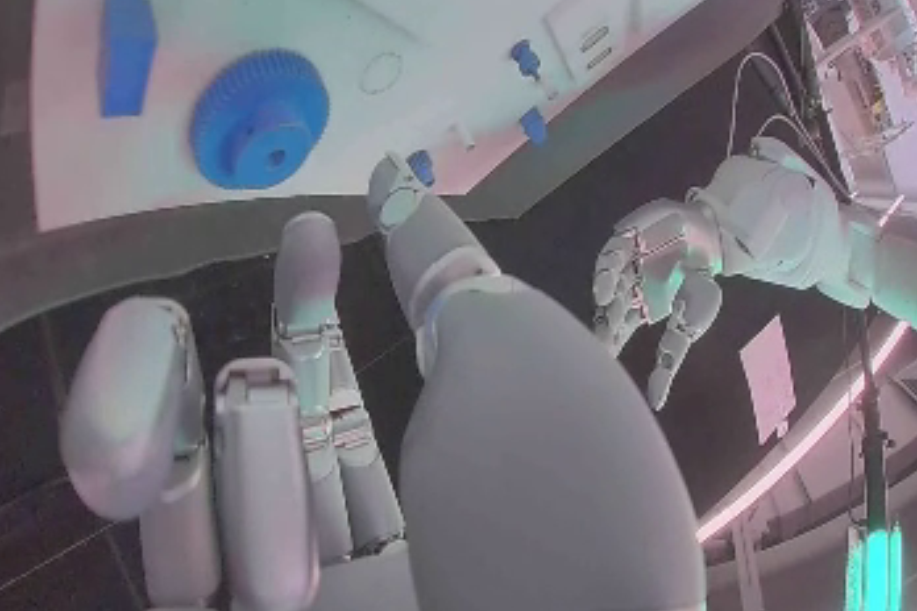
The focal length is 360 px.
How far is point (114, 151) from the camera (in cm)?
9.7
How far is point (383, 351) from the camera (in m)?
0.977
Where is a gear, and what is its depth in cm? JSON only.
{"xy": [259, 117], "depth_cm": 11.5}
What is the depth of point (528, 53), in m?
0.192
